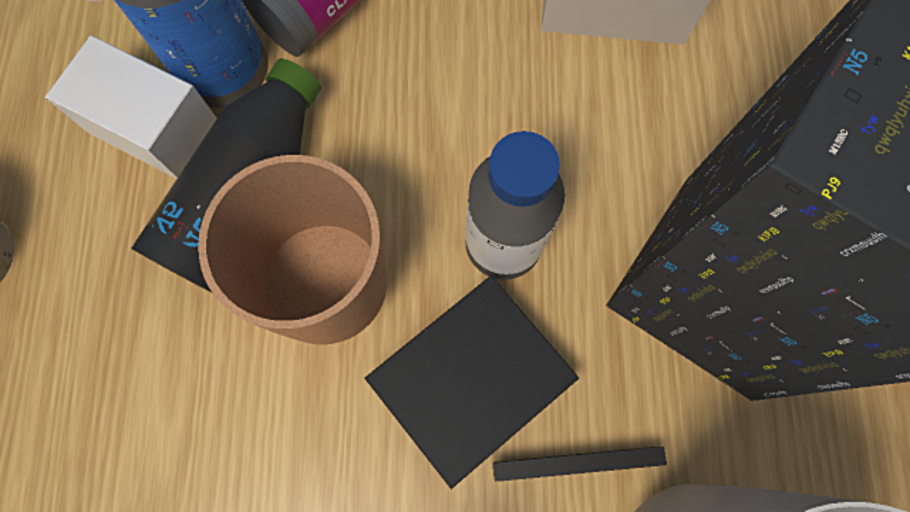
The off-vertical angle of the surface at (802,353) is 0°.
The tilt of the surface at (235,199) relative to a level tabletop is 88°.
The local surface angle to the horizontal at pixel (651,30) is 90°.
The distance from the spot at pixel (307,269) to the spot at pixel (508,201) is 154 mm.
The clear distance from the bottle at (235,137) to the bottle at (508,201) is 106 mm.
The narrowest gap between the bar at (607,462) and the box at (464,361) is 5 mm.
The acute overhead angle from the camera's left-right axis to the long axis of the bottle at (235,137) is 62°.
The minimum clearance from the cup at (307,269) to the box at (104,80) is 70 mm.
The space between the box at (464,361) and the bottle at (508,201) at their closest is 4 mm.
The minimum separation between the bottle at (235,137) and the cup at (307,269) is 8 mm.
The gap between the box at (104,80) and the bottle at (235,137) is 14 mm.
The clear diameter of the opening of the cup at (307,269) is 76 mm.
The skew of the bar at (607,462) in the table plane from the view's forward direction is 84°.
